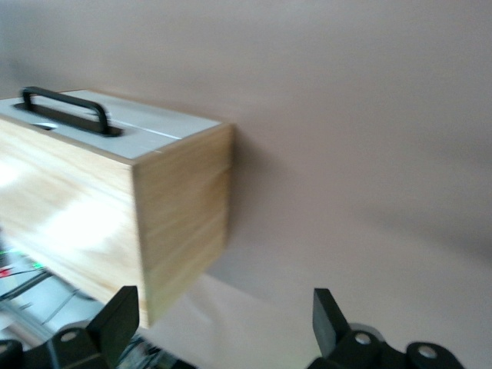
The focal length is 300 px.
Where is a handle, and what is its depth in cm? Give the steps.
Location: (103, 128)
Endpoints: (68, 124), (75, 97)
Apparent size = √((75 − 68)² + (124 − 97)²) = 28 px
Real size ≈ 3.8 cm
Depth = focal length × real size ÷ apparent size = 300 × 3.8 ÷ 28 = 40.7 cm
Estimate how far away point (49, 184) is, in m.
0.395
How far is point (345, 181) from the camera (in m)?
0.411
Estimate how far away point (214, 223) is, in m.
0.505
